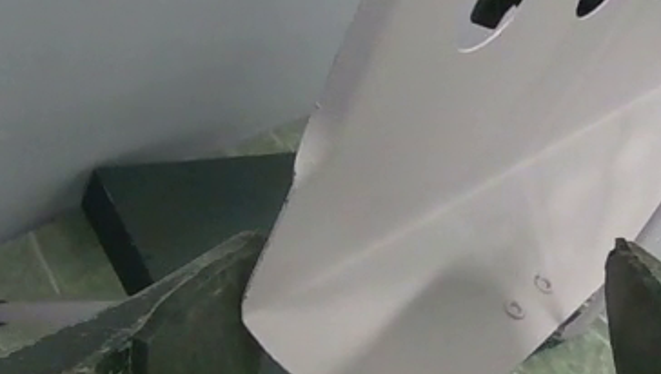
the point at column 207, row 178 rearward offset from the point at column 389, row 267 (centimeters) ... 59
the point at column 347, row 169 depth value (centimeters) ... 13
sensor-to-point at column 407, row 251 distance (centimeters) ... 16
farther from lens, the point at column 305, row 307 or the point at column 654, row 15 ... point at column 654, row 15
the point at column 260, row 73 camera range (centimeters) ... 81
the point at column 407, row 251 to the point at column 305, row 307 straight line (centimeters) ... 3
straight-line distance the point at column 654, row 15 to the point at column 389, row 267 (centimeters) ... 10
